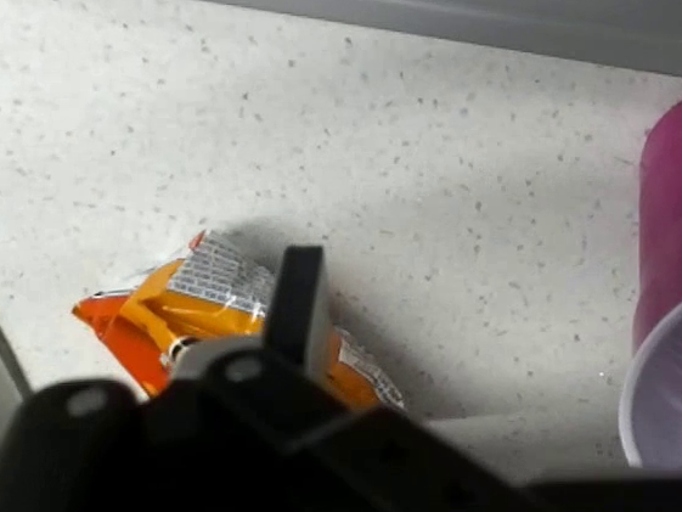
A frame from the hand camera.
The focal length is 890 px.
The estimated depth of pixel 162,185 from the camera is 0.330 m.
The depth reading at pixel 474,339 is 0.348 m.
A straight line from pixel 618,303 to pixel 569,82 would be 0.092 m long.
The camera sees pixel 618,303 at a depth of 0.327 m.
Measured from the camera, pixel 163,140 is 0.319 m away.
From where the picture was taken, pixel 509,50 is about 0.277 m away.
